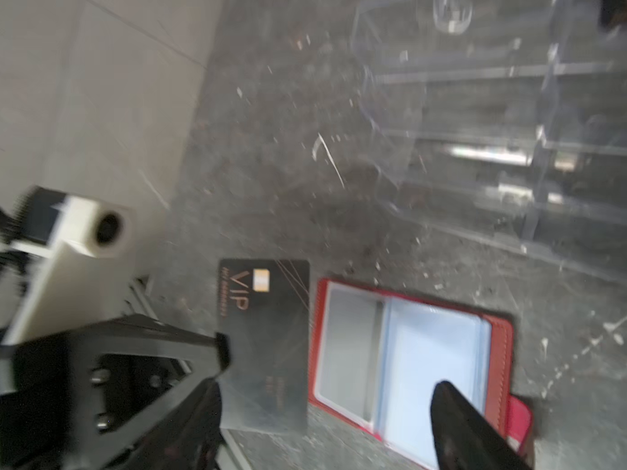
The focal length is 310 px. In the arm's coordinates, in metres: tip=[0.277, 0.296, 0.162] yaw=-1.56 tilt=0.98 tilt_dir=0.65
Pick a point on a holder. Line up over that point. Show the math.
Holder: at (501, 339)
Where the gripper would land: (468, 349)
Offset right in the picture ≈ 0.019 m
Offset up in the picture ≈ 0.007 m
Picture right, in the arm's axes = (cos(yaw), sin(yaw)) = (cos(-1.56), sin(-1.56)) = (0.011, -1.000)
Picture up, in the arm's axes = (-sin(yaw), cos(yaw)) = (1.000, 0.011)
Move = offset right × picture right + offset up × picture up = 0.019 × (0.011, -1.000) + 0.007 × (1.000, 0.011) = (0.007, -0.019) m
Goal = tip + move = (0.277, 0.296) + (0.007, -0.019) = (0.284, 0.277) m
Distance to move = √(0.007² + (-0.019)²) = 0.02025 m
Lined up before the move (within 0.02 m)? 0.02025 ≥ 0.02, so no
